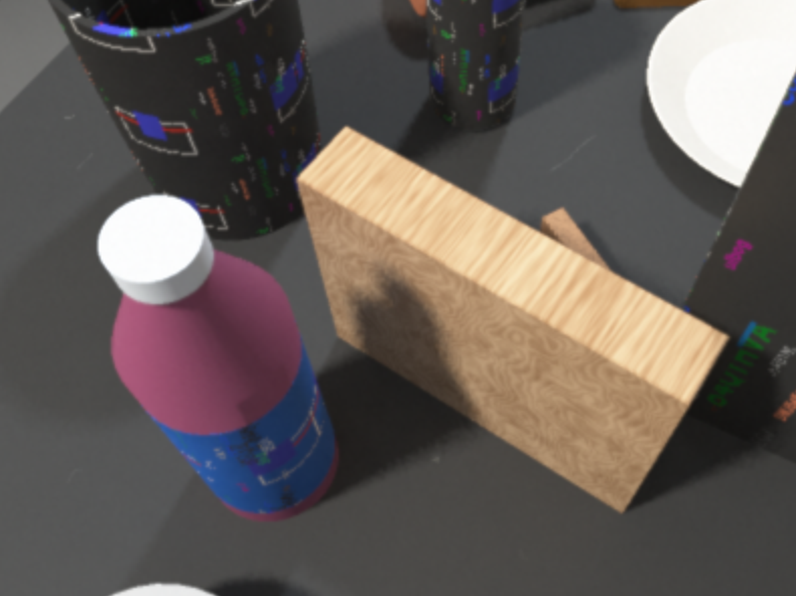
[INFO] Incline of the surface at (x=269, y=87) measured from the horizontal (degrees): 89 degrees
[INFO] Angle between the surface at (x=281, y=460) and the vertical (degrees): 0 degrees
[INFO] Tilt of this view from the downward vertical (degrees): 30 degrees
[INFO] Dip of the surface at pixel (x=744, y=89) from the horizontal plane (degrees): 0 degrees
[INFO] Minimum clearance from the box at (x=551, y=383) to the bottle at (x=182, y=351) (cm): 3.9 cm
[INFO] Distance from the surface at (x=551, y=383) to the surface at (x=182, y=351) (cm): 14.5 cm
